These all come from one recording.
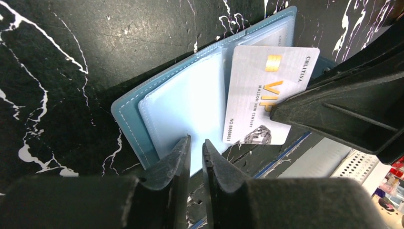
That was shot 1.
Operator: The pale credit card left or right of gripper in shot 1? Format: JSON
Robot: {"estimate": "right"}
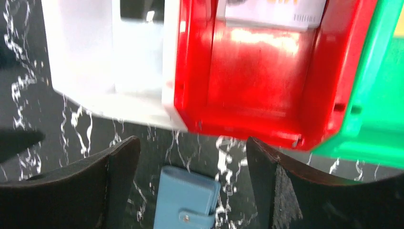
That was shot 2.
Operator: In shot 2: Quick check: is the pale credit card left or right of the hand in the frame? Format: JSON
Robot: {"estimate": "right"}
